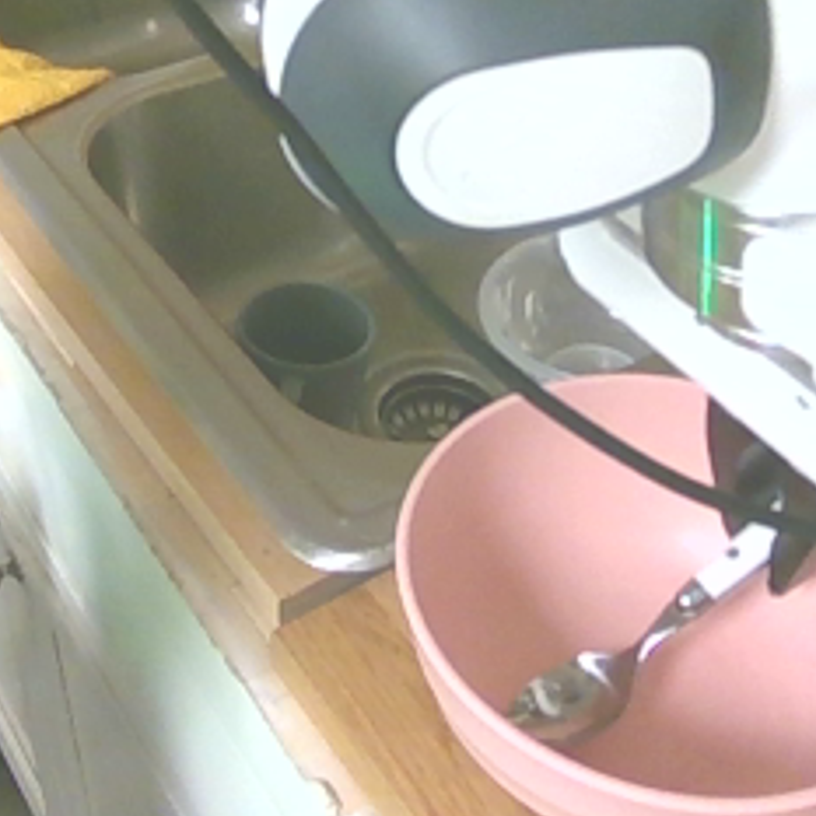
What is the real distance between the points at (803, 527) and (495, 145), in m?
0.232
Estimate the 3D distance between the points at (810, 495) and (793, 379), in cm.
5.8
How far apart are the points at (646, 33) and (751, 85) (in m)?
0.033
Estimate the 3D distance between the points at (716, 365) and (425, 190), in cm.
17.9
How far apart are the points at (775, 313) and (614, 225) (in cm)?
11.1
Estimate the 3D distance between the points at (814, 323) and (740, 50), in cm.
9.2
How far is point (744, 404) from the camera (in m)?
0.434
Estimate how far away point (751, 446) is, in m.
0.460
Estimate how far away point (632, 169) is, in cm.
30.1
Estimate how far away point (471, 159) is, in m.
0.297
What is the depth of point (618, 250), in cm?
46.3
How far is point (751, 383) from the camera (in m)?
0.424
